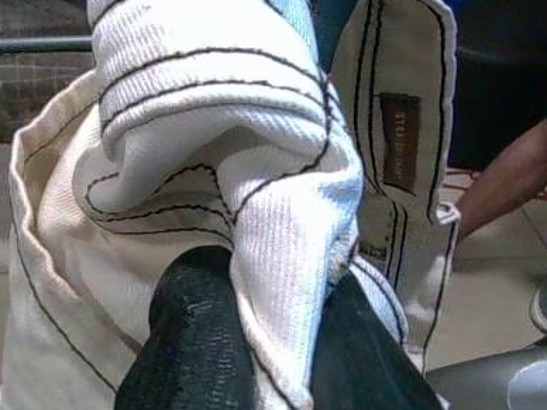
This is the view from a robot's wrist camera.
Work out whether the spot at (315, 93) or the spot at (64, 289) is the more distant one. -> The spot at (64, 289).
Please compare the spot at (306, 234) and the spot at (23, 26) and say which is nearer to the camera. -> The spot at (306, 234).
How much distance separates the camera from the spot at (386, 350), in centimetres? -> 6.4 centimetres.
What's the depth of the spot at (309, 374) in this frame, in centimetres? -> 6.4 centimetres.
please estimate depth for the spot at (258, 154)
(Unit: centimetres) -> 7.0 centimetres.
